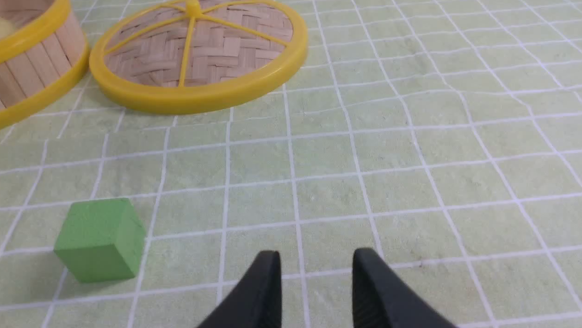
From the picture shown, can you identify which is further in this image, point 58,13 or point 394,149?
point 58,13

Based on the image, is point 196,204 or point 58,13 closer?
point 196,204

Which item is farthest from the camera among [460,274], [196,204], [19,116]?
[19,116]

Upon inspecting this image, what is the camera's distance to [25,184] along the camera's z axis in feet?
0.972

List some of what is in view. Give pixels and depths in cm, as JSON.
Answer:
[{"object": "basket", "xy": [35, 63], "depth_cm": 34.1}]

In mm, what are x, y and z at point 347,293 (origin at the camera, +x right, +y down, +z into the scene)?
(29, 67, 217)

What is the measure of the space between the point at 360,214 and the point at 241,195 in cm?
7.7

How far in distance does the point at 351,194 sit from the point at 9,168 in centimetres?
25.0

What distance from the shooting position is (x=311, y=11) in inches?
17.80

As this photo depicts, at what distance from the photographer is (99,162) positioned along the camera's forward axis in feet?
1.002

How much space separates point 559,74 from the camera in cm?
33.8

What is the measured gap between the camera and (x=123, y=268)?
22.8 centimetres

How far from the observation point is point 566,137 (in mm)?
286

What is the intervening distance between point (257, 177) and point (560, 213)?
0.183 m

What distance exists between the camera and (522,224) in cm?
23.9

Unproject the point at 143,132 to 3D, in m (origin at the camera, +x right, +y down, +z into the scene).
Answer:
(-0.114, -0.024, 0.323)

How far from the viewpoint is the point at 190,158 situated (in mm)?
302

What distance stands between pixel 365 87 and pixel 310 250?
0.534 feet
